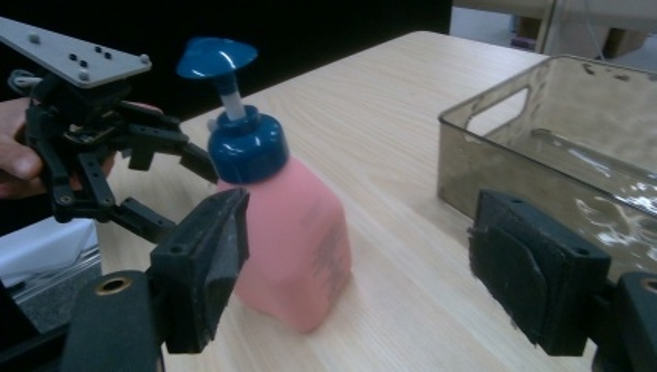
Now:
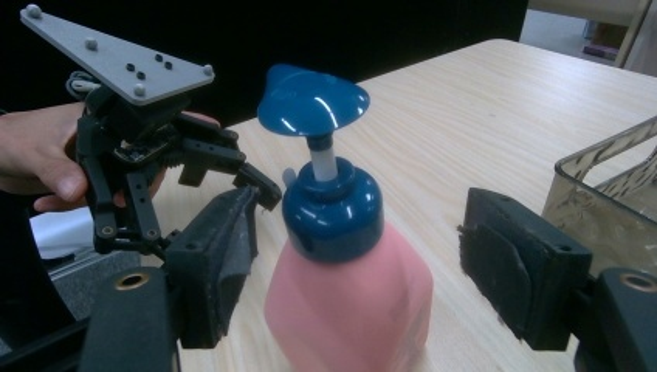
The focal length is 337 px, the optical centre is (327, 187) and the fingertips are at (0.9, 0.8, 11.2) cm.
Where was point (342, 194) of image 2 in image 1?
[250, 129]
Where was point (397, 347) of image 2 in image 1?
[312, 255]
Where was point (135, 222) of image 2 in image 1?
[91, 193]
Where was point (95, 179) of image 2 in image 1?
[49, 157]
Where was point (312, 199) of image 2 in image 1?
[227, 134]
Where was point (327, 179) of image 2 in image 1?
[237, 117]
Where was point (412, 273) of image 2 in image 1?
[318, 196]
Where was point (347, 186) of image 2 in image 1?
[253, 122]
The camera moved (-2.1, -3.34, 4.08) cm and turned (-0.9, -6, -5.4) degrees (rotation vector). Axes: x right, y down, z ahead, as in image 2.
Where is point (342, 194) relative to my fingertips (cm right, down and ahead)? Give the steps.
In image 1: (250, 129)
Lens distortion: small
Without the rotation = (250, 129) rotated by (0.9, 6, 5.4) degrees = (292, 119)
Disparity in y = 119 − 194 = -75 px
Pixels from centre = 119 − 187 = -68 px
Depth = (focal length × move down − pixels from centre × move ahead) / disparity = (337 × (-3.34) − (-68) × 4.08) / (-75) = (-1125.58 − (-277.44)) / (-75) = -848.14 / (-75) = 11.3 cm
Right of the camera = (x − centre x) × depth / focal length = (342 − 327) × 11.3 / 337 = 0.5 cm
Down from the camera = (y − centre y) × depth / focal length = (194 − 187) × 11.3 / 337 = 0.2 cm
Offset = (right, down, depth) − fingertips = (0.5, 0.2, 11.3) − (0.9, 0.8, 11.2) = (-0.4, -0.6, 0.1) cm
Between the fingers? yes
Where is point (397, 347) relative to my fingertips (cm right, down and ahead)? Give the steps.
In image 1: (312, 255)
Lens distortion: small
Without the rotation = (312, 255) rotated by (0.9, 6, 5.4) degrees = (341, 249)
Disparity in y = 249 − 347 = -98 px
Pixels from centre = 249 − 187 = 62 px
Depth = (focal length × move down − pixels from centre × move ahead) / disparity = (337 × (-3.34) − 62 × 4.08) / (-98) = (-1125.58 − 252.96) / (-98) = -1378.54 / (-98) = 14.1 cm
Right of the camera = (x − centre x) × depth / focal length = (397 − 327) × 14.1 / 337 = 2.9 cm
Down from the camera = (y − centre y) × depth / focal length = (347 − 187) × 14.1 / 337 = 6.7 cm
Offset = (right, down, depth) − fingertips = (2.9, 6.7, 14.1) − (0.9, 0.8, 11.2) = (2.0, 5.9, 2.9) cm
Between the fingers? no
